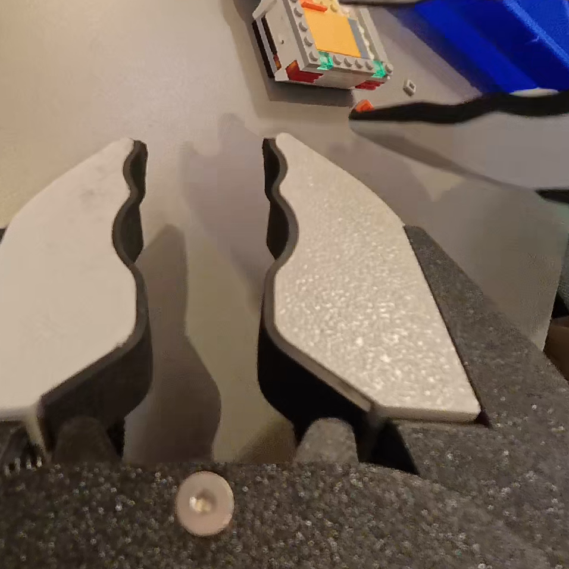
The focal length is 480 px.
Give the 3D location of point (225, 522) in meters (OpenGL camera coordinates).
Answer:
(-0.007, -0.023, -0.055)

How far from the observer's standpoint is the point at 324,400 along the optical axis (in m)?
0.074

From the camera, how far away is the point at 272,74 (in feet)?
0.725

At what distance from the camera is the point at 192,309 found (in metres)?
0.168

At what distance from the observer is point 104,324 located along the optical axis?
0.241 ft

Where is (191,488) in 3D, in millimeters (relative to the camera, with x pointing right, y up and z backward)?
(-11, -21, -57)

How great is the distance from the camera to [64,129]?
0.147 metres

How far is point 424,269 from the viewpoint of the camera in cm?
9.0

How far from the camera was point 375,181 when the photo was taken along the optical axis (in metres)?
0.255

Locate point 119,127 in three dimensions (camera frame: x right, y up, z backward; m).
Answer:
(-0.060, 0.057, -0.161)

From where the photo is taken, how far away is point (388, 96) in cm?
28.5

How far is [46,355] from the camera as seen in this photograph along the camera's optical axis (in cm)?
6.8
